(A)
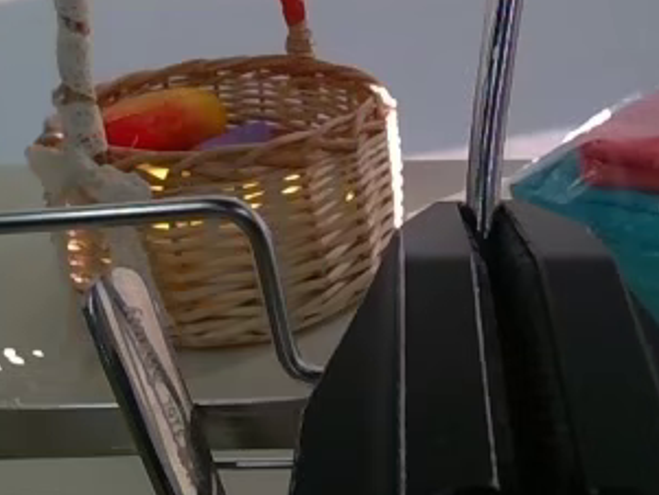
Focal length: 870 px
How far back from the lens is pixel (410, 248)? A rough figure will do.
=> around 81 millimetres
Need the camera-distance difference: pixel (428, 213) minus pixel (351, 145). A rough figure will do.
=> around -357 millimetres
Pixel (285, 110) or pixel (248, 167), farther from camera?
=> pixel (285, 110)
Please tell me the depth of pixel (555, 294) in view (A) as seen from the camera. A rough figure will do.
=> around 72 millimetres
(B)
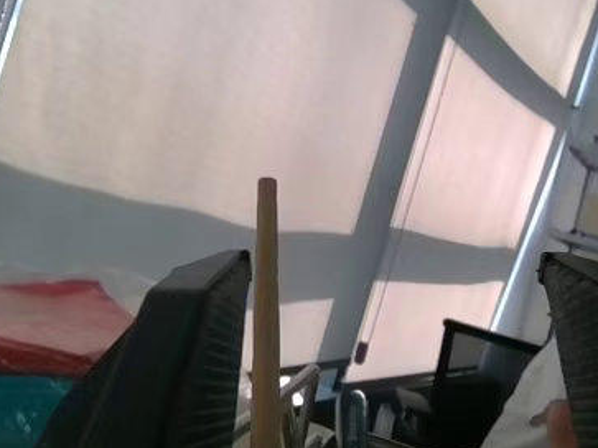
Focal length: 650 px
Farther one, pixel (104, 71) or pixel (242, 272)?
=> pixel (104, 71)
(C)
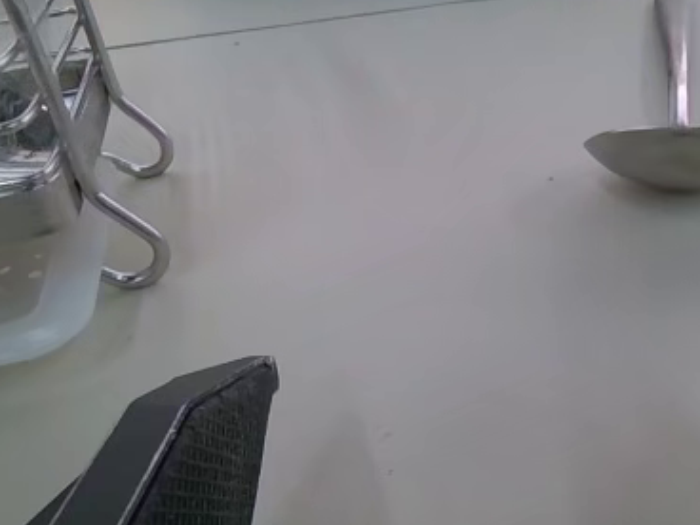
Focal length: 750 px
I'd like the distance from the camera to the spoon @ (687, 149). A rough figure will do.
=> around 155 millimetres
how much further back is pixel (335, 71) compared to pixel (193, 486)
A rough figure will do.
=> around 186 millimetres
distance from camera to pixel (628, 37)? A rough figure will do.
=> around 247 millimetres
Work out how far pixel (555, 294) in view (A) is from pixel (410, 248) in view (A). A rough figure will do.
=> around 14 millimetres
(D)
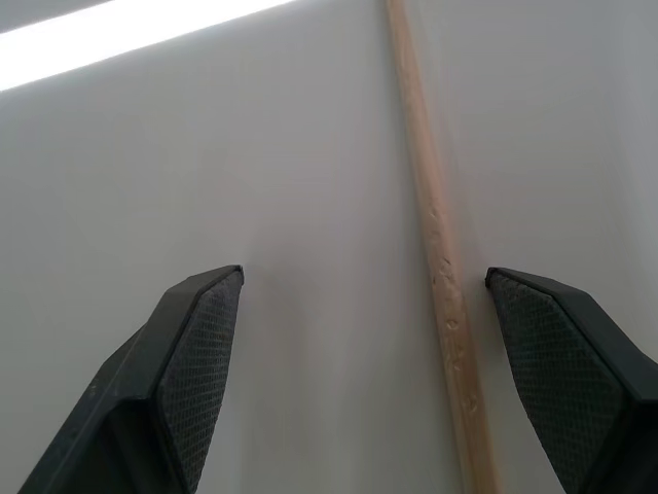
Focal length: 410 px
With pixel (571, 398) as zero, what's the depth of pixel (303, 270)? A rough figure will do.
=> around 48 millimetres
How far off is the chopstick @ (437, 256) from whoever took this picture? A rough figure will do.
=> around 109 millimetres
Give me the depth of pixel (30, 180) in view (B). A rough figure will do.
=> around 1045 millimetres
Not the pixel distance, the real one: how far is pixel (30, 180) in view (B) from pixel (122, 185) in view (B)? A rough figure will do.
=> around 176 millimetres
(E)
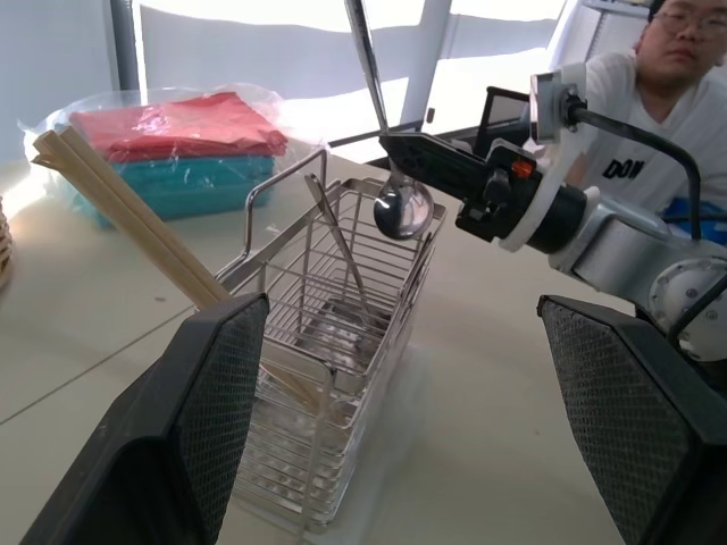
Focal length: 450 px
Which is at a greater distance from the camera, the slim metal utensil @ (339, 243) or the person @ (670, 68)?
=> the person
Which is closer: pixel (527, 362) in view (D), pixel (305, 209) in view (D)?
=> pixel (527, 362) in view (D)
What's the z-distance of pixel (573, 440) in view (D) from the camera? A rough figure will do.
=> around 67 millimetres
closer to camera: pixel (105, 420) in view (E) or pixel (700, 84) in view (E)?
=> pixel (105, 420) in view (E)
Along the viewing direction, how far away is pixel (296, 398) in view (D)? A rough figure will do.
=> around 105 millimetres
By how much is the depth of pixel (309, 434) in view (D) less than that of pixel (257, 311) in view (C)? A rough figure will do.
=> 56 millimetres
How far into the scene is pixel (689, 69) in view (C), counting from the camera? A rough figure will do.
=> around 219 millimetres
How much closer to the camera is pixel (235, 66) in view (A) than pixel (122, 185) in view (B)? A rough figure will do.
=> 633 millimetres
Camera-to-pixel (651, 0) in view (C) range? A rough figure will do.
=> around 272 millimetres
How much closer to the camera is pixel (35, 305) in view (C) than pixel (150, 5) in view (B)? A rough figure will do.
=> 961 millimetres
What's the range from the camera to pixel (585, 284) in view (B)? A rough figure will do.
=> around 87 millimetres
